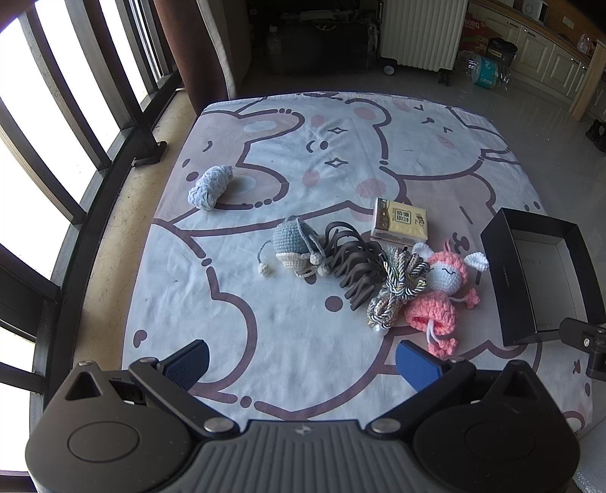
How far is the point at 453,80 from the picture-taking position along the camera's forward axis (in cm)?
98.3

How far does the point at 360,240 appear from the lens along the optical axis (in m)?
0.317

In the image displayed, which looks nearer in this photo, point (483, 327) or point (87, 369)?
point (87, 369)

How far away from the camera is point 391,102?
1.732ft

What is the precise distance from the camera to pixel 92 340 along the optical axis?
1.254ft

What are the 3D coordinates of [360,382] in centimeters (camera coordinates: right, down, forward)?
(6.4, 11.7, 29.4)

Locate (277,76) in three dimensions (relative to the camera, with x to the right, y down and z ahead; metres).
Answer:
(-0.102, -0.821, 0.947)

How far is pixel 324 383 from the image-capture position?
29.6cm

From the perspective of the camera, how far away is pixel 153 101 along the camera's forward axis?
0.534m

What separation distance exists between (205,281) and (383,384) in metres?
0.256

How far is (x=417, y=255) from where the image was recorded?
293 mm

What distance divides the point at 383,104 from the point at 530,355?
565mm

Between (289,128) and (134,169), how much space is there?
39.6cm

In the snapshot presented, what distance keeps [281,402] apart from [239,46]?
1.015 metres

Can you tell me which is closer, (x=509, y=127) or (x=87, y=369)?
(x=87, y=369)

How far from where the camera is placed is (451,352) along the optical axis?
0.933 feet

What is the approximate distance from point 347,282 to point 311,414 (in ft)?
0.508

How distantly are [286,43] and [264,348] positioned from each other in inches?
43.49

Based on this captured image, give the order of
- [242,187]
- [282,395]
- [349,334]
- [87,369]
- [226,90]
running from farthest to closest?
[226,90], [242,187], [349,334], [282,395], [87,369]

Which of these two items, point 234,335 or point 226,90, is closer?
point 234,335

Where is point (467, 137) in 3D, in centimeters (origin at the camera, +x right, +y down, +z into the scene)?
(36.2, -30.6, 48.6)

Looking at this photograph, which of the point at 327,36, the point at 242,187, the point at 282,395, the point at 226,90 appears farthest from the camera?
the point at 327,36

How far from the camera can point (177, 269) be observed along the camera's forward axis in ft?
1.226
